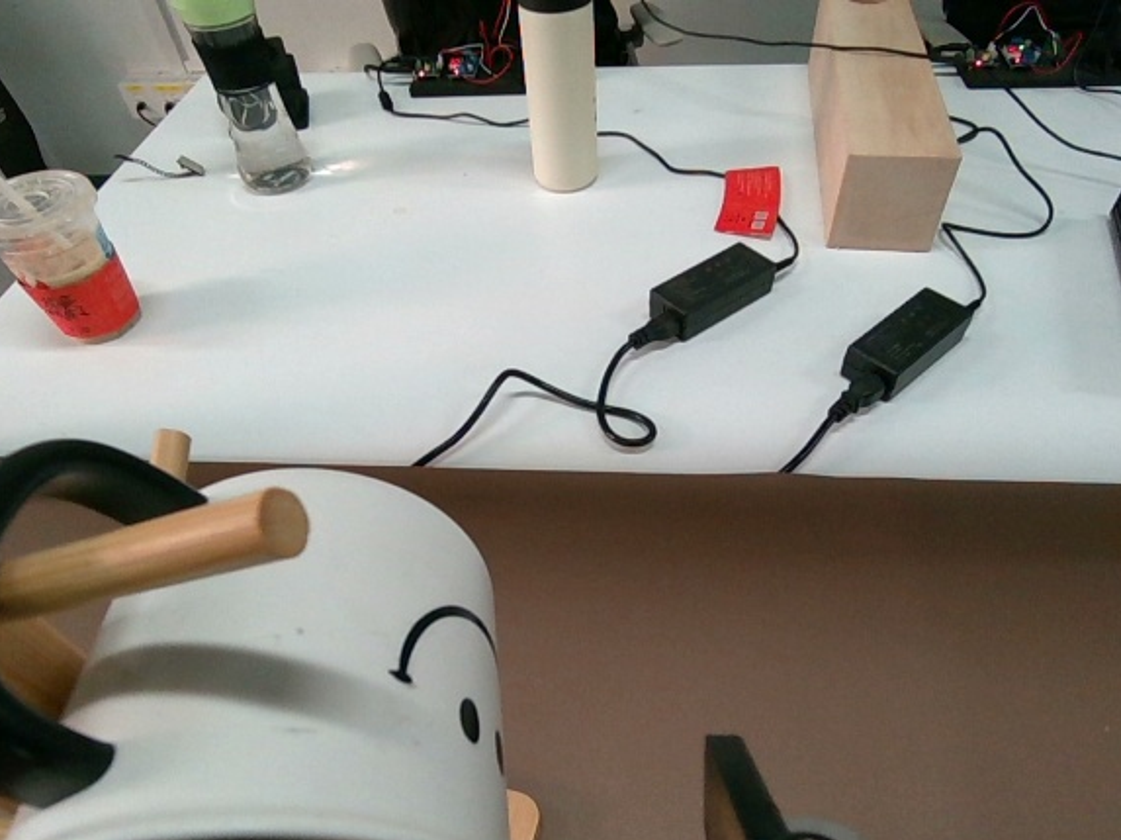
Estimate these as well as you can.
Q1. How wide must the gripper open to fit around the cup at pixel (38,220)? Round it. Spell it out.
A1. eight centimetres

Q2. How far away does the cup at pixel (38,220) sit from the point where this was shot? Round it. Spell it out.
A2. fifty-eight centimetres

